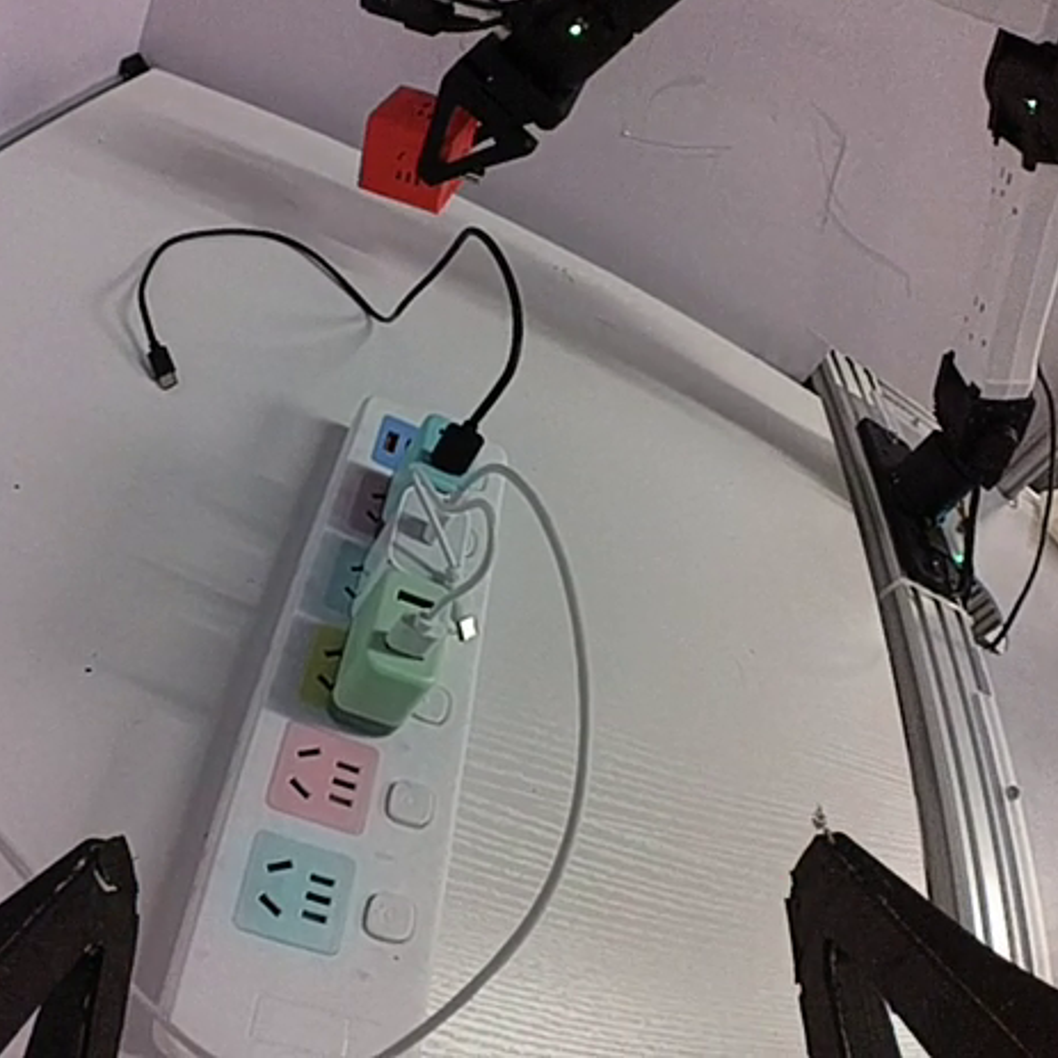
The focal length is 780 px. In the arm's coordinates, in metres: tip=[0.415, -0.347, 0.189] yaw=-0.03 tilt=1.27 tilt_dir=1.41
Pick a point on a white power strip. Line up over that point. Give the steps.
White power strip: pixel (300, 956)
Where the gripper would land: (267, 1013)
Error right in the image ≈ 0.008 m
Error up in the image ≈ 0.019 m
Image right, in the arm's axes = (cos(yaw), sin(yaw)) = (cos(-0.03), sin(-0.03)) = (1.000, -0.030)
Image up, in the arm's axes = (-sin(yaw), cos(yaw)) = (0.030, 1.000)
Move = error right × image right + error up × image up = 0.008 × (1.000, -0.030) + 0.019 × (0.030, 1.000) = (0.009, 0.019) m
Goal = tip + move = (0.415, -0.347) + (0.009, 0.019) = (0.424, -0.328) m
Distance to move = √(0.009² + 0.019²) = 0.021 m
Lined up already (within 0.02 m)? 0.021 ≥ 0.02, so no
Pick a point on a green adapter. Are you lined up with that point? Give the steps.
Green adapter: pixel (382, 682)
Where the gripper would land: (267, 1013)
Error right in the image ≈ 0.016 m
Error up in the image ≈ 0.099 m
Image right, in the arm's axes = (cos(yaw), sin(yaw)) = (cos(-0.03), sin(-0.03)) = (1.000, -0.030)
Image up, in the arm's axes = (-sin(yaw), cos(yaw)) = (0.030, 1.000)
Move = error right × image right + error up × image up = 0.016 × (1.000, -0.030) + 0.099 × (0.030, 1.000) = (0.019, 0.099) m
Goal = tip + move = (0.415, -0.347) + (0.019, 0.099) = (0.434, -0.248) m
Distance to move = √(0.019² + 0.099²) = 0.101 m
Lined up (within 0.02 m)? 0.101 ≥ 0.02, so no
